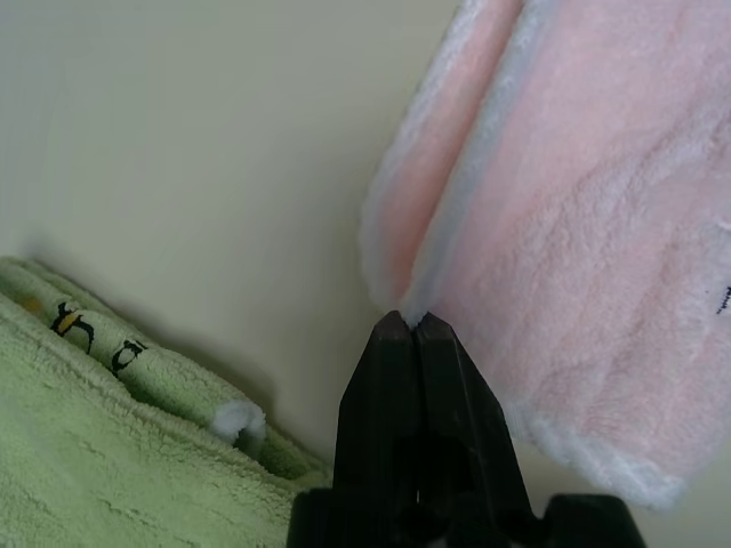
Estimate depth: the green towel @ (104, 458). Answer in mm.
147mm

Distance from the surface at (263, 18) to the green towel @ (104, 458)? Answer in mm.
178mm

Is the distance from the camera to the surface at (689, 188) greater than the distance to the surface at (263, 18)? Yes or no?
no

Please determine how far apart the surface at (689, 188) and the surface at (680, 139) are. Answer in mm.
14mm

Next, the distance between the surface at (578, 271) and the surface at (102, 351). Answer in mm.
163mm

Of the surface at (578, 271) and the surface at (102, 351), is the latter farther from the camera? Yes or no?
yes

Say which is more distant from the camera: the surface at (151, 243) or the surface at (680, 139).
the surface at (151, 243)

